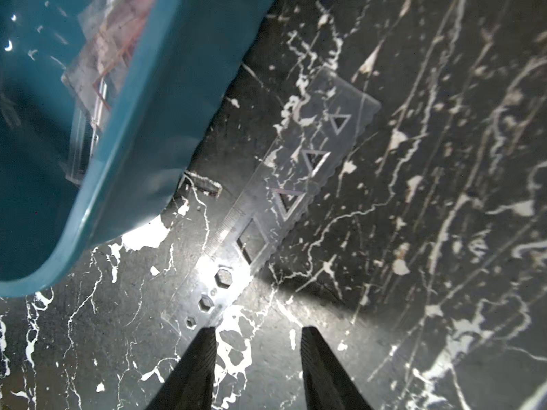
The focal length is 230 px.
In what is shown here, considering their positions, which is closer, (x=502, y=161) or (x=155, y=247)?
(x=502, y=161)

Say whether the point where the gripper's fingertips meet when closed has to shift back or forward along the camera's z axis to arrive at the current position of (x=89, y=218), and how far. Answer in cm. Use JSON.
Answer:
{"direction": "back", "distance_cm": 3.1}

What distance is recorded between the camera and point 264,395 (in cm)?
13.7

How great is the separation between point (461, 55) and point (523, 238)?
0.07 metres

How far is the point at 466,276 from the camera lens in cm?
10.7

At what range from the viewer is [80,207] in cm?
6.2

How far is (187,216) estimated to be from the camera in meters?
0.13

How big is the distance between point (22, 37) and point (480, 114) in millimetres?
256

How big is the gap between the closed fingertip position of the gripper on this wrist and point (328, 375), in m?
0.04

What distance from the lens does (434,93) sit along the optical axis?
10.0 centimetres

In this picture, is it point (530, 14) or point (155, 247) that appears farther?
point (155, 247)

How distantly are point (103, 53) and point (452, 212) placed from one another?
190mm

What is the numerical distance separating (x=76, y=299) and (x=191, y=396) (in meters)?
0.16

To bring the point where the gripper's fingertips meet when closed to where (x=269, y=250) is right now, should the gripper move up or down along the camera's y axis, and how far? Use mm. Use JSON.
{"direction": "up", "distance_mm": 29}

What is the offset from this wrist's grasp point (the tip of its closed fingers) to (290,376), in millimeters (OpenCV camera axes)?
(11, 40, 37)

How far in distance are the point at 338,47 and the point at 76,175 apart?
16.1 centimetres

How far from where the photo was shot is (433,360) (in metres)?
0.11

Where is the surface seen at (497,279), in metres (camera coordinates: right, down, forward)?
(0.096, 0.030, 0.104)

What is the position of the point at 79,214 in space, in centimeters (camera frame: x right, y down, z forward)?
(-5.6, 0.3, 6.2)

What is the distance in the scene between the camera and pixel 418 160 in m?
0.10

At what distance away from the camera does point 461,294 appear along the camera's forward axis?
10.8 centimetres

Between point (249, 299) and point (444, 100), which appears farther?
point (249, 299)

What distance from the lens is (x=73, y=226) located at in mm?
63

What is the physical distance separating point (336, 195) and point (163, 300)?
4.84 inches

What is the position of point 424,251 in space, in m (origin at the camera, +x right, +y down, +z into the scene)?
(0.068, 0.020, 0.109)
